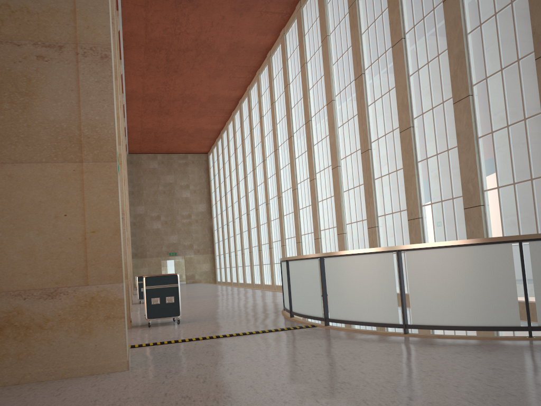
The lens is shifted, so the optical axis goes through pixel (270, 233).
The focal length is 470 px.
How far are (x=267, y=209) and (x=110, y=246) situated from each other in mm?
29562

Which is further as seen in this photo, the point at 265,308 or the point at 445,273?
the point at 265,308

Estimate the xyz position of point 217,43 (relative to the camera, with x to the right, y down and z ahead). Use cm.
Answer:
(-372, -1333, 3272)

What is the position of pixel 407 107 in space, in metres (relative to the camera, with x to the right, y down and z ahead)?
(5.27, -4.85, 17.98)

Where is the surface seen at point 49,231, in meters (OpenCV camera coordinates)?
(-3.62, -0.04, 7.66)

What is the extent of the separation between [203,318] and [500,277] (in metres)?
9.69

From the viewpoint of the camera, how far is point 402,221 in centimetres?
1900

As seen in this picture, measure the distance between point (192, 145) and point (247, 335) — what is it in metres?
50.9

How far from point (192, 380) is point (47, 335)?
2625 millimetres

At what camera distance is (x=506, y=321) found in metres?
8.13

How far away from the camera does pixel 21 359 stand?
7363 mm

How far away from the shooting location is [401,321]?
63.7 feet

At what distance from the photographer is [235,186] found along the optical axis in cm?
4853

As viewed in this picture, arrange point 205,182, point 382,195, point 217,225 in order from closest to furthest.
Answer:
point 382,195 < point 217,225 < point 205,182

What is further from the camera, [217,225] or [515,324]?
[217,225]

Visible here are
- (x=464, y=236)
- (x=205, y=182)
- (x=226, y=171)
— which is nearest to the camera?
(x=464, y=236)

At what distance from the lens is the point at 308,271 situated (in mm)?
11977

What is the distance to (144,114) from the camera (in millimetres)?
46305

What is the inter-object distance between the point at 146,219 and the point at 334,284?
52.8m

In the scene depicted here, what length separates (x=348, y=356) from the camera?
7.62 meters

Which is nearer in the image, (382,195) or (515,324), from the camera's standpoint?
(515,324)

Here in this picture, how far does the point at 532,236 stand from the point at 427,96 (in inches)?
412

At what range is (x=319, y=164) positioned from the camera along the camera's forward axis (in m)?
26.9
